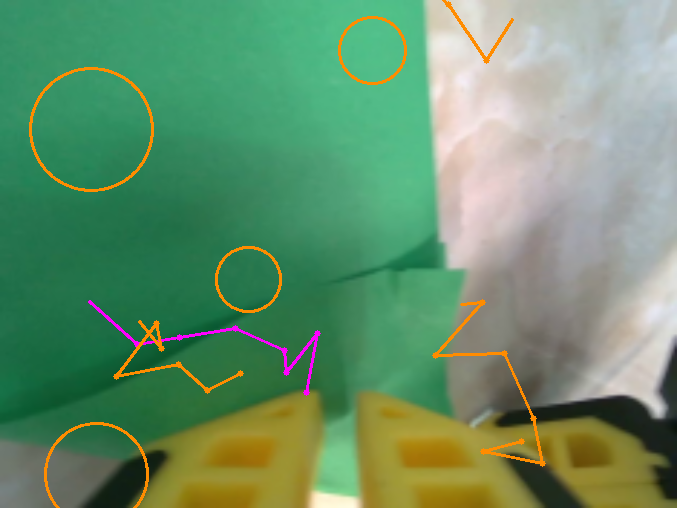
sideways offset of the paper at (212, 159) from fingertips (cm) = 2.0 left
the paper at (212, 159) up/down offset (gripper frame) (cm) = 5.7 up
